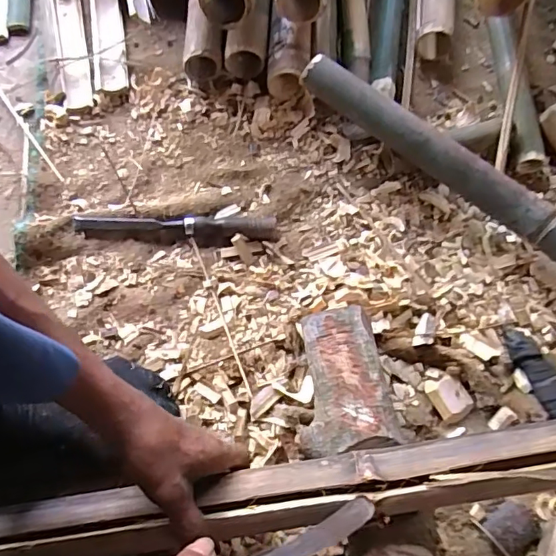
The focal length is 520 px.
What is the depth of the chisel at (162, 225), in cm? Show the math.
Endpoints: (73, 226), (277, 226)
True size ≈ 24.8 cm
Size in the image = 277 − 73 = 204 px
Depth = focal length × true size / size in the image = 520 × 24.8 / 204 = 63.2 cm
